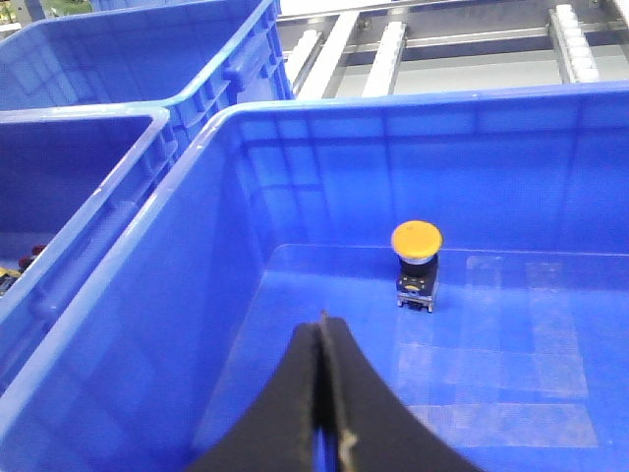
Operator: depth from camera for the spot at pixel x=597, y=220
Report lengths in cm.
Robot: 38.4 centimetres
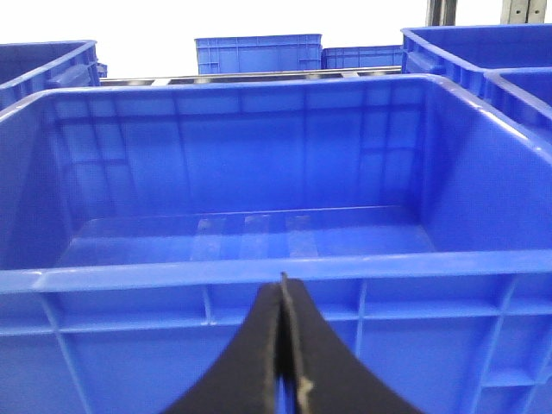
Operator: depth from camera for the spot at pixel x=521, y=192
Report lengths in cm.
Robot: 28.1 centimetres
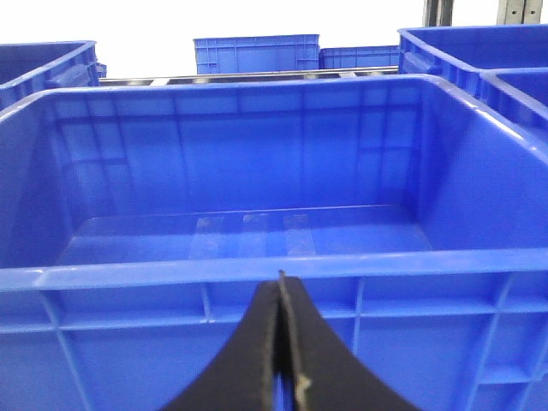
Operator: depth from camera for the spot at pixel x=312, y=47
Report lengths in cm.
Robot: 121.1 centimetres
